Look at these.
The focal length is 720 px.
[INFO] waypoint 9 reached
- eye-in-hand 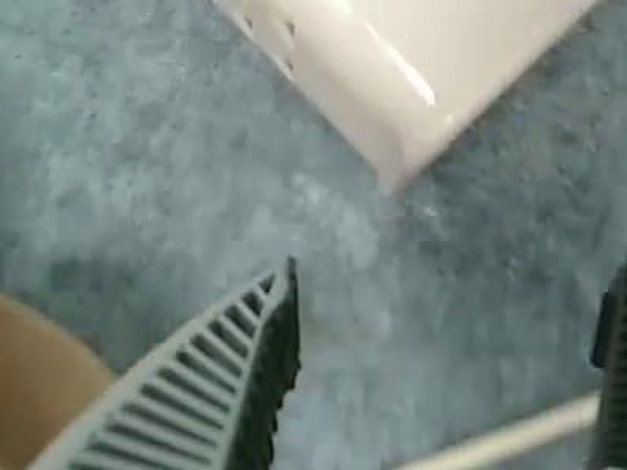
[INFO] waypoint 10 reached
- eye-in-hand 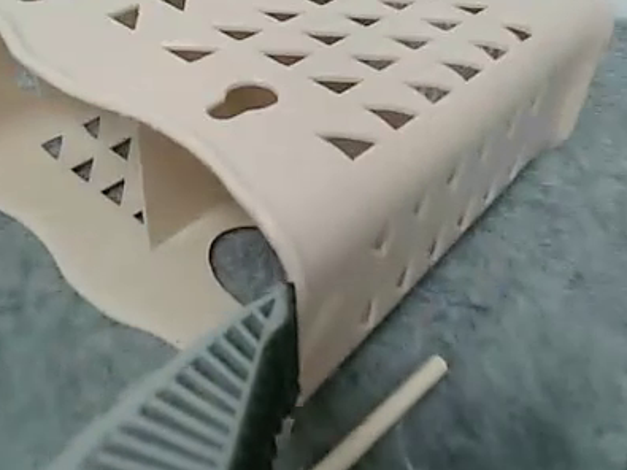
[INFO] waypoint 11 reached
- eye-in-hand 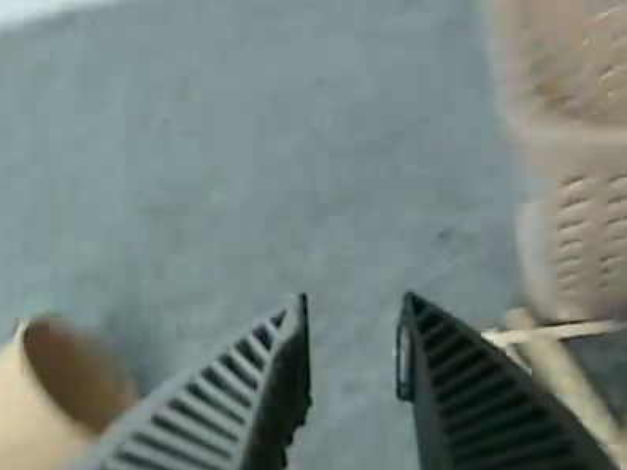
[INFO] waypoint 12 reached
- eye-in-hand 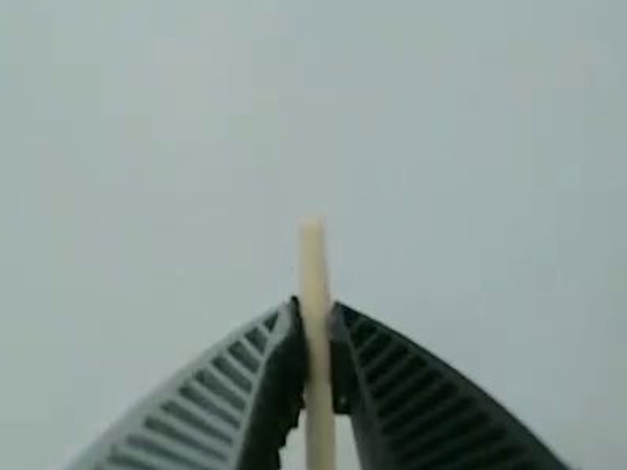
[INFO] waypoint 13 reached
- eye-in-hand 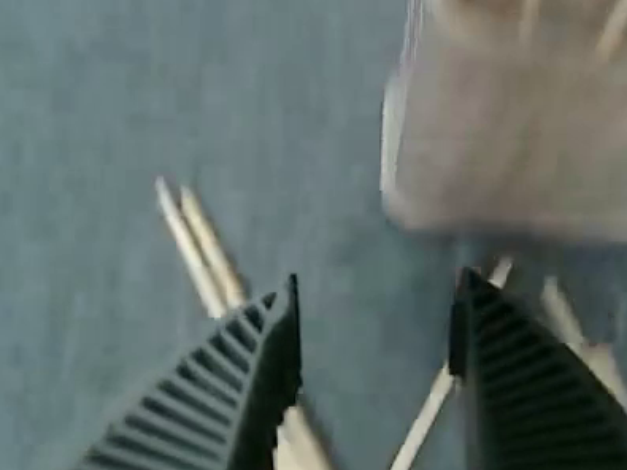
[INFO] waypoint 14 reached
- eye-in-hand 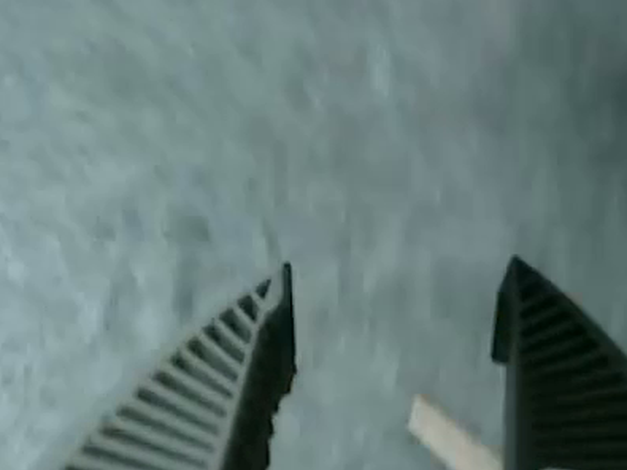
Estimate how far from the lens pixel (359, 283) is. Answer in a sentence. The picture puts pixel (359, 283) at a depth of 25.8 cm.
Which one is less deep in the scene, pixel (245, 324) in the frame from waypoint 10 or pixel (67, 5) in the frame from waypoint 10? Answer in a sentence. In the comparison between pixel (245, 324) in the frame from waypoint 10 and pixel (67, 5) in the frame from waypoint 10, the closer to the camera is pixel (245, 324) in the frame from waypoint 10.
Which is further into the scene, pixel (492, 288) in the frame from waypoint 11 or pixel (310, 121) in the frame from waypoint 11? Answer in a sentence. Between pixel (310, 121) in the frame from waypoint 11 and pixel (492, 288) in the frame from waypoint 11, the one that lies farther from the camera is pixel (310, 121) in the frame from waypoint 11.
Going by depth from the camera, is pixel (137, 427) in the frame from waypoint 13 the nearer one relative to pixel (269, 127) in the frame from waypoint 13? yep
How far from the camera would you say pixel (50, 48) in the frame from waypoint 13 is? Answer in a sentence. The camera sees pixel (50, 48) in the frame from waypoint 13 at a depth of 26.7 cm.
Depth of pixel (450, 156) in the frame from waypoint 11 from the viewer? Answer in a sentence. The estimated depth of pixel (450, 156) in the frame from waypoint 11 from the camera is 37.0 cm.
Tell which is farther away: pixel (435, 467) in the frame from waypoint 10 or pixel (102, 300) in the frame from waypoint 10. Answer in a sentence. Comparing pixel (102, 300) in the frame from waypoint 10 and pixel (435, 467) in the frame from waypoint 10, the more distant object is pixel (102, 300) in the frame from waypoint 10.
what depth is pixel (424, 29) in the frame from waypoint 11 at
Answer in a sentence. Seen from the camera, pixel (424, 29) in the frame from waypoint 11 lies at a depth of 40.9 cm.
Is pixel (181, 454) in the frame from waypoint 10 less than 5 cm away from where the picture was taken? nope
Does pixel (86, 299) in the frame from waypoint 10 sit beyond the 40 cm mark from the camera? nope
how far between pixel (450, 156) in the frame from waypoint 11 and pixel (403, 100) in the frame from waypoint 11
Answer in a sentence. From pixel (450, 156) in the frame from waypoint 11 to pixel (403, 100) in the frame from waypoint 11 it is 4.6 cm.
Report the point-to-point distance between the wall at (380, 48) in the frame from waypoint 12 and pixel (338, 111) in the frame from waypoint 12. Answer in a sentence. The distance from the wall at (380, 48) in the frame from waypoint 12 to pixel (338, 111) in the frame from waypoint 12 is 4.0 cm.
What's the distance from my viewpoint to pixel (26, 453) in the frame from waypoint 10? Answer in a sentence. From where the picture was taken, pixel (26, 453) in the frame from waypoint 10 is about 17.7 cm away.
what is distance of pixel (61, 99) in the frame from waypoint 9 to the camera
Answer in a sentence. Along the camera's viewing axis, pixel (61, 99) in the frame from waypoint 9 is 23.5 cm out.
